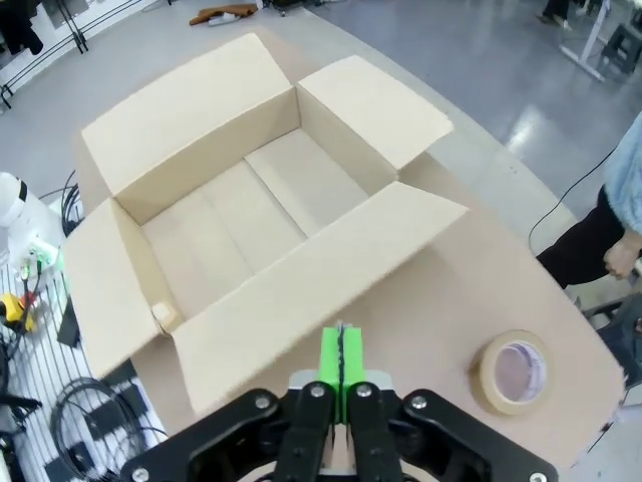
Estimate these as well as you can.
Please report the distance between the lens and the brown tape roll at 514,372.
423mm

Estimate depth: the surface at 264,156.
614mm

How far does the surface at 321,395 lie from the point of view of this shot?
98mm

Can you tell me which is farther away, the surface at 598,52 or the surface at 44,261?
the surface at 598,52

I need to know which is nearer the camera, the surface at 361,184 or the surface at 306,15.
the surface at 361,184

